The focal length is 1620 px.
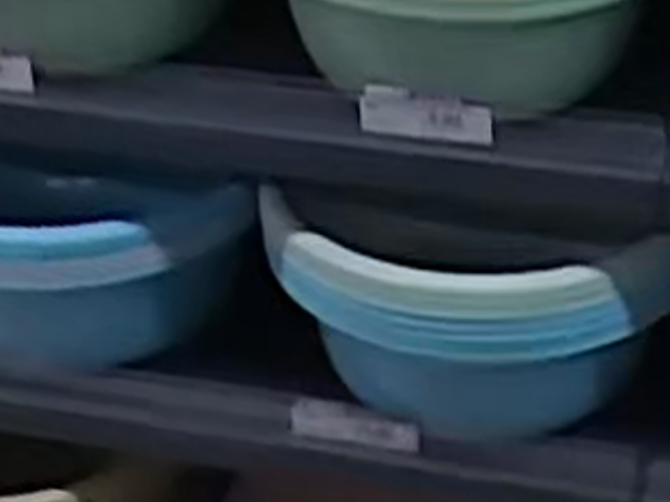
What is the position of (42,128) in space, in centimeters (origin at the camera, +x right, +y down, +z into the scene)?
(-25.4, -10.8, 144.3)

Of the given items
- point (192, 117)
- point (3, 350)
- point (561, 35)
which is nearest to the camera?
point (561, 35)

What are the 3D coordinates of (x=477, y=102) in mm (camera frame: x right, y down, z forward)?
(108, -113, 1230)

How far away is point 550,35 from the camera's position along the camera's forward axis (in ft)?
3.940

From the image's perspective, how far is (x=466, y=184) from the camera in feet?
4.136

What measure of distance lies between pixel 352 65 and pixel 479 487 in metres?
0.398

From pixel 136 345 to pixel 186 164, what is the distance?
0.639 ft

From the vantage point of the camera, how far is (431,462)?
1.418 meters

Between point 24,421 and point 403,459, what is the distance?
37.7cm

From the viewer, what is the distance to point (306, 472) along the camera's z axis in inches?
58.01

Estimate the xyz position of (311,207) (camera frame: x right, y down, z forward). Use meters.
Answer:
(-0.021, -0.039, 1.458)

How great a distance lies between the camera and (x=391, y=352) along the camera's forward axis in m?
1.350

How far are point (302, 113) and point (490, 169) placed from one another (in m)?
0.155

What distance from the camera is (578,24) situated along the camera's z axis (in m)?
1.201

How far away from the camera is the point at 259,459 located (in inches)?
58.55

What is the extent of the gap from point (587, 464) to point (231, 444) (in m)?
0.332

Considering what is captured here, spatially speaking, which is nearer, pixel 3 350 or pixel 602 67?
pixel 602 67

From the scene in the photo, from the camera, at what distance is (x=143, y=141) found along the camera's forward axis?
140.7 centimetres

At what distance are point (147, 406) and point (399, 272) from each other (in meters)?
0.354

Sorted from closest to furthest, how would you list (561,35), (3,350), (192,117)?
(561,35) < (192,117) < (3,350)

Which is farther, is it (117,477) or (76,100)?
(117,477)

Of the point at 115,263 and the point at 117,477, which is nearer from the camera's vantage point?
the point at 115,263

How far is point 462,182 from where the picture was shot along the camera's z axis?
1271 mm
